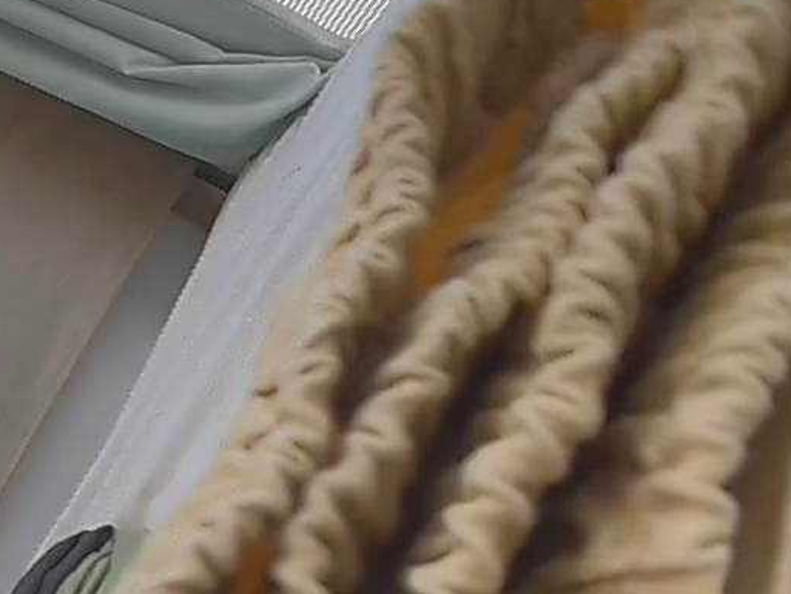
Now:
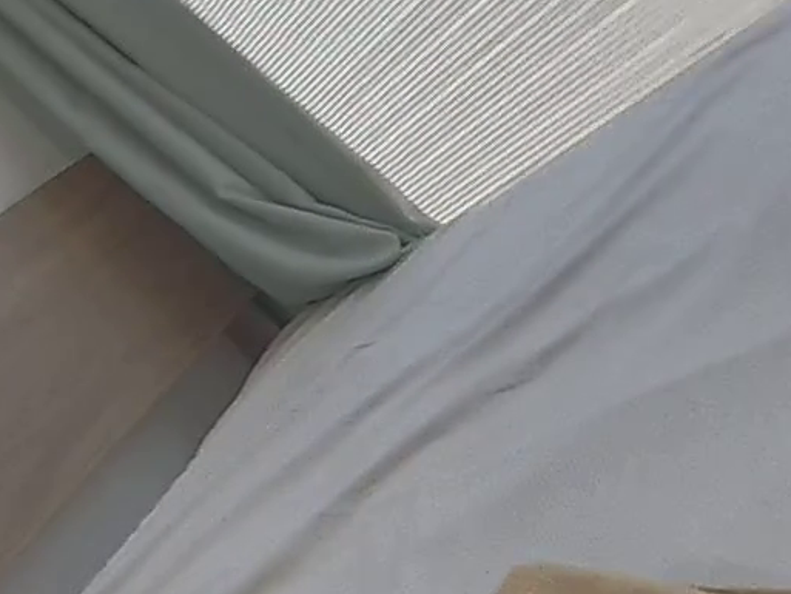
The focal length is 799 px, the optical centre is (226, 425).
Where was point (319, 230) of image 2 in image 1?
[237, 79]
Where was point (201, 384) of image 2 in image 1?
[159, 266]
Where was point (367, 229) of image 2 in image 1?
[284, 65]
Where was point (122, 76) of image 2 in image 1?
out of view
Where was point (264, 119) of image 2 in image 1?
out of view
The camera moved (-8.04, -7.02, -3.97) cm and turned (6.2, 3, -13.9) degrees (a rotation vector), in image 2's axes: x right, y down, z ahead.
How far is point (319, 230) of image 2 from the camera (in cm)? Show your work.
Same point in image 1: (237, 79)
Lens distortion: too large to triangulate
Depth by eye ≈ 121.8 cm
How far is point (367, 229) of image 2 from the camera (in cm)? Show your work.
Same point in image 1: (284, 65)
Lens distortion: too large to triangulate
Depth by eye ≈ 120.5 cm
